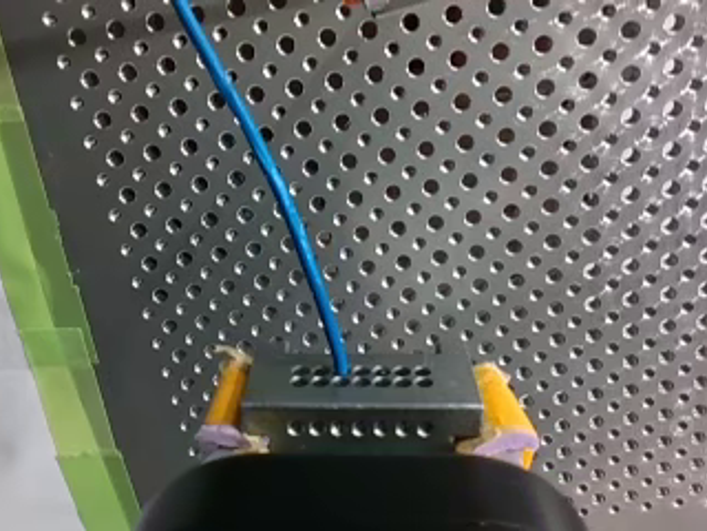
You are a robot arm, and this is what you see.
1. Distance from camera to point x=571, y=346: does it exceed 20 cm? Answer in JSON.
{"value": true}
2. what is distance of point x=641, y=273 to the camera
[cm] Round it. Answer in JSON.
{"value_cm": 36}
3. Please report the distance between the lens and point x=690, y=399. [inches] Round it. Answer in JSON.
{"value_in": 15}
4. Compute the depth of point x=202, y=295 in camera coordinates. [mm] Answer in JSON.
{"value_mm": 380}
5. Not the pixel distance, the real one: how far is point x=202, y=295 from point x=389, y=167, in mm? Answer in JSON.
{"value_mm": 130}
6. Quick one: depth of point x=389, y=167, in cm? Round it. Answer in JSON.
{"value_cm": 35}
